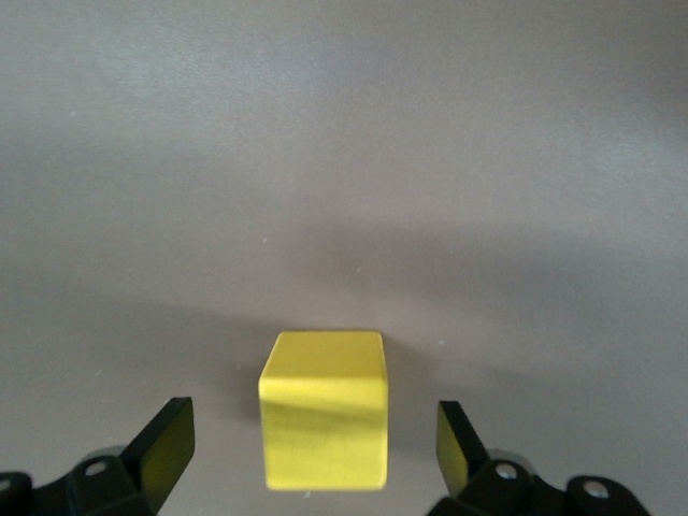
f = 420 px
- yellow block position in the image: (324, 407)
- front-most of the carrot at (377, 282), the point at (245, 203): not in view
